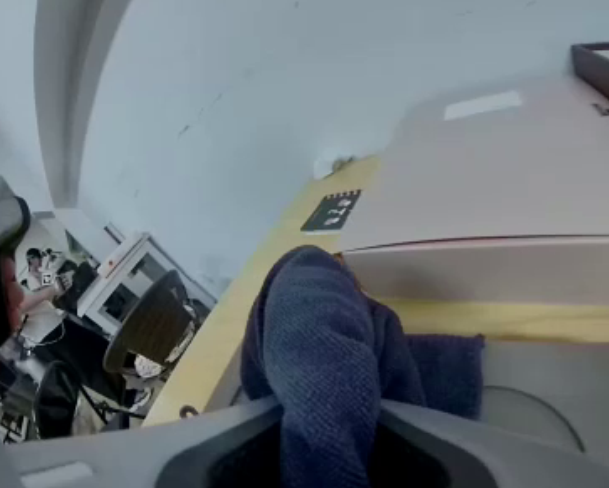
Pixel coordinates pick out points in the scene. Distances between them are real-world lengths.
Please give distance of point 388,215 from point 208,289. 166.1 cm.
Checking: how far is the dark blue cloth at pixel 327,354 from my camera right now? 8.5 cm.
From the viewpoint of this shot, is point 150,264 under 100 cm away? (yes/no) No.
